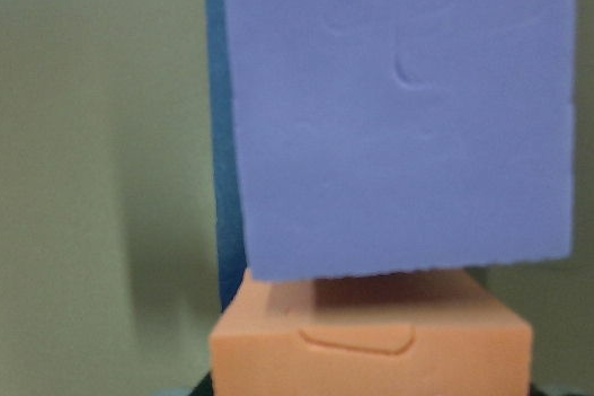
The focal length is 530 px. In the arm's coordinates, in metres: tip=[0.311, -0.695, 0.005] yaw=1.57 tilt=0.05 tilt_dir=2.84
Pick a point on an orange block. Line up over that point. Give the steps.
Orange block: pixel (381, 385)
Going straight down, the gripper lands at: (354, 350)
Offset right in the image ≈ 0.002 m
Offset up in the image ≈ 0.016 m (measured parallel to the ground, though from here the point appears below the landing spot)
Image right, in the arm's axes = (cos(yaw), sin(yaw)) = (cos(1.57), sin(1.57)) = (0.001, 1.000)
Image up, in the arm's axes = (-sin(yaw), cos(yaw)) = (-1.000, 0.001)
Move = offset right × image right + offset up × image up = 0.002 × (0.001, 1.000) + 0.016 × (-1.000, 0.001) = (-0.016, 0.002) m
New position = tip + move = (0.311, -0.695) + (-0.016, 0.002) = (0.295, -0.693) m
Length of the move = √((-0.016)² + 0.002²) = 0.016 m
Lined up already (within 0.02 m)? 0.016 < 0.02, so yes
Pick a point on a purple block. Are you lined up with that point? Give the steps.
Purple block: pixel (404, 80)
Going straight down, the gripper lands at: (354, 350)
Offset right in the image ≈ 0.005 m
Offset up in the image ≈ 0.073 m
Image right, in the arm's axes = (cos(yaw), sin(yaw)) = (cos(1.57), sin(1.57)) = (0.001, 1.000)
Image up, in the arm's axes = (-sin(yaw), cos(yaw)) = (-1.000, 0.001)
Move = offset right × image right + offset up × image up = 0.005 × (0.001, 1.000) + 0.073 × (-1.000, 0.001) = (-0.073, 0.005) m
New position = tip + move = (0.311, -0.695) + (-0.073, 0.005) = (0.238, -0.690) m
Length of the move = √((-0.073)² + 0.005²) = 0.073 m
Lined up (within 0.02 m)? 0.073 ≥ 0.02, so no
